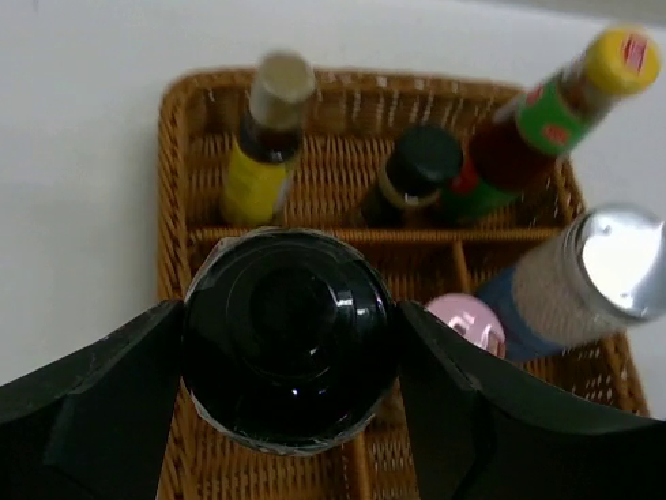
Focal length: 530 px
- What's the camera depth reading for the surface at (369, 126), in centimeters? A rough figure will do.
= 42
- What's the camera depth reading for the black-capped bottle seen at (286, 335), in centimeters? A rough figure will do.
= 13
- What's the camera depth reading for the small dark bottle seen at (414, 172), in centimeters? A rough figure will do.
= 30
- What's the camera depth reading for the yellow-labelled bottle seen at (262, 138), in centimeters? A rough figure will do.
= 27
- What's the camera depth reading for the surface at (236, 289), in centimeters? A rough figure will do.
= 13
